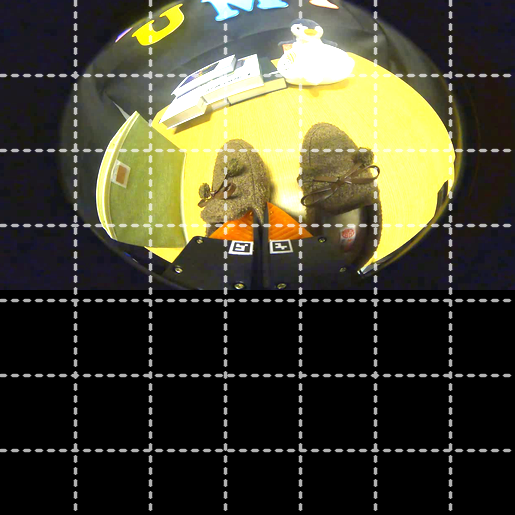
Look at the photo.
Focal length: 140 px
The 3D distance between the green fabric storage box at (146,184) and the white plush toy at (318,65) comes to 43.0 centimetres.
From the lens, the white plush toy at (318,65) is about 23.1 centimetres away.
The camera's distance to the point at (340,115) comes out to 22.6 centimetres.
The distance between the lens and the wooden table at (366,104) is 21.4 centimetres.
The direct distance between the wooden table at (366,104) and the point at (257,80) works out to 25.8 centimetres.
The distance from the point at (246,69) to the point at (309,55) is 17.6 centimetres.
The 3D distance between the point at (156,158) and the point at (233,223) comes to 21.7 centimetres.
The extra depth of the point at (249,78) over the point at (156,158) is 7.2 centimetres.
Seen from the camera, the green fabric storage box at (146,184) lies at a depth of 16.8 centimetres.
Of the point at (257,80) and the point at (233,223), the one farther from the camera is the point at (257,80).
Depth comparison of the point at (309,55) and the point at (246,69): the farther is the point at (246,69).
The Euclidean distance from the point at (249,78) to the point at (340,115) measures 21.9 centimetres.
